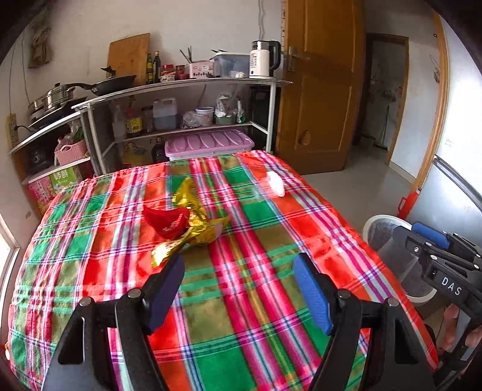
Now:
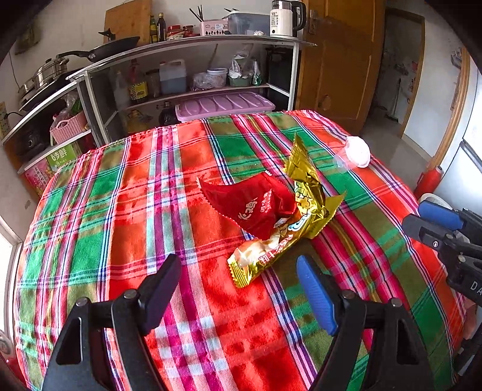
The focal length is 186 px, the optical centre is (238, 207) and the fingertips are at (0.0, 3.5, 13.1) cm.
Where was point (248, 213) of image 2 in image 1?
[170, 228]
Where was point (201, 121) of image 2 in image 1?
[165, 164]
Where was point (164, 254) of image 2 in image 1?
[120, 247]
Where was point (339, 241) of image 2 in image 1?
[230, 250]
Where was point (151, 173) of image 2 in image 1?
[124, 200]
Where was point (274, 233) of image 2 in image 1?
[178, 239]
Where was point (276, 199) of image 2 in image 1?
[184, 219]
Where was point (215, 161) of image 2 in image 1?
[164, 195]
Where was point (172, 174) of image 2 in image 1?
[136, 202]
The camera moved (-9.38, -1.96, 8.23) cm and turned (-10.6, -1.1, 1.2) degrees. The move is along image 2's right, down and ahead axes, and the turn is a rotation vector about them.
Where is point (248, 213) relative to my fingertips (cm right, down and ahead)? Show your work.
Same point in image 1: (170, 228)
Lens distortion: small
With the camera's turn undone = (170, 228) rotated by (10.6, 1.1, -1.2) degrees = (174, 195)
Disparity in x = 174 - 248 = -74 px
Pixels from centre = 174 - 238 = -64 px
Depth = (focal length * move right - pixels from centre * move ahead) / disparity = (186 * (-9.38) - (-64) * 8.23) / (-74) = (-1744.68 - (-526.72)) / (-74) = -1217.96 / (-74) = 16.5 cm
Right of the camera = (x - centre x) * depth / focal length = (248 - 238) * 16.5 / 186 = 0.9 cm
Down from the camera = (y - centre y) * depth / focal length = (213 - 207) * 16.5 / 186 = 0.5 cm
From the fingertips = (right, down, depth) - fingertips = (0.9, 0.5, 16.5) - (0.0, 3.5, 13.1) = (0.9, -3.0, 3.4) cm
If I closed now, would that point be between the fingertips? no
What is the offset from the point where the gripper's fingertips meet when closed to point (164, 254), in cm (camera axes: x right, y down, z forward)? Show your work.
Same point in image 1: (120, 247)
Lens distortion: too large to triangulate
Estimated depth: about 13.7 cm
Right of the camera: about -5.9 cm
Down from the camera: about 3.8 cm
From the fingertips = (right, down, depth) - fingertips = (-5.9, 3.8, 13.7) - (0.0, 3.5, 13.1) = (-5.9, 0.3, 0.6) cm
If I closed now, would that point be between the fingertips? no
